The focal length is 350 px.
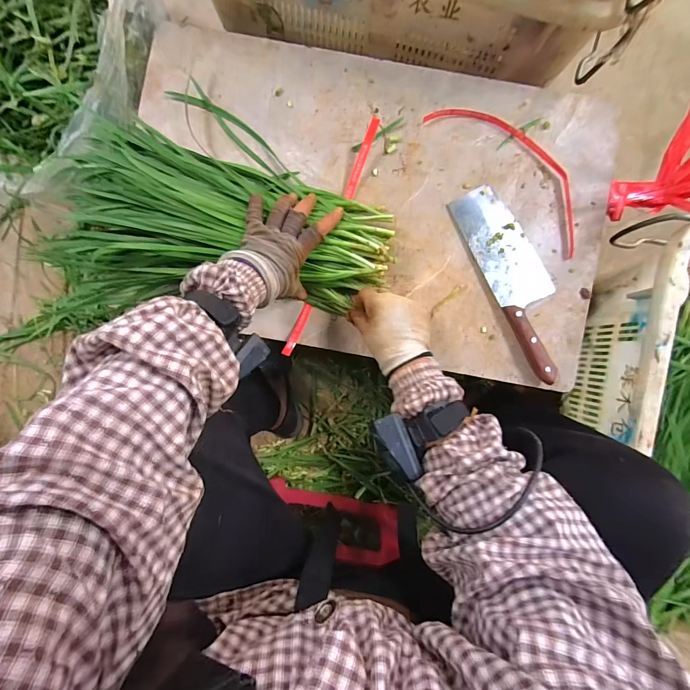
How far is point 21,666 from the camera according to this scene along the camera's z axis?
0.147 m

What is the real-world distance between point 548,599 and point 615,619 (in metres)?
0.043

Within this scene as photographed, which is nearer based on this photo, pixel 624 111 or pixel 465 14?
pixel 465 14

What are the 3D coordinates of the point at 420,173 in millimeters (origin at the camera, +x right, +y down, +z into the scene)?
(107, -244, 496)

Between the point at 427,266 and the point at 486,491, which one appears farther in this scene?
the point at 427,266

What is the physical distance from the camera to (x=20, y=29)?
544 millimetres

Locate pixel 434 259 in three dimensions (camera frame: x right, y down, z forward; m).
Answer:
(0.127, -0.121, 0.497)

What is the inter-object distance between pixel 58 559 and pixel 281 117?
540 mm

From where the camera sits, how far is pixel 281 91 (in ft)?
1.630

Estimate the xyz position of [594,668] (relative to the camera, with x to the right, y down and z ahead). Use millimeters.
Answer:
(146, 189, 204)

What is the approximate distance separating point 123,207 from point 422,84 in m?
0.446

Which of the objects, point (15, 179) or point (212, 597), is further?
point (15, 179)

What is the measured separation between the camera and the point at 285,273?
1.333 feet

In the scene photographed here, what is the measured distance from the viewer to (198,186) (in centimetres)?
46.1

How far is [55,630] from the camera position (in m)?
0.163

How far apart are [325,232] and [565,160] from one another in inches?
14.05

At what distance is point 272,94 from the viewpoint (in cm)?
49.8

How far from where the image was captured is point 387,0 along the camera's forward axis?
0.499 meters

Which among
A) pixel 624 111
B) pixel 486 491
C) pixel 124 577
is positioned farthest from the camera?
pixel 624 111

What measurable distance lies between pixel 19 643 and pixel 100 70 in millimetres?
677

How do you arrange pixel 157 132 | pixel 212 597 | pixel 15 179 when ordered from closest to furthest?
pixel 212 597
pixel 157 132
pixel 15 179

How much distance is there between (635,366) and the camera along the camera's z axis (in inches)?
19.02

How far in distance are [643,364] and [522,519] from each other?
304 millimetres
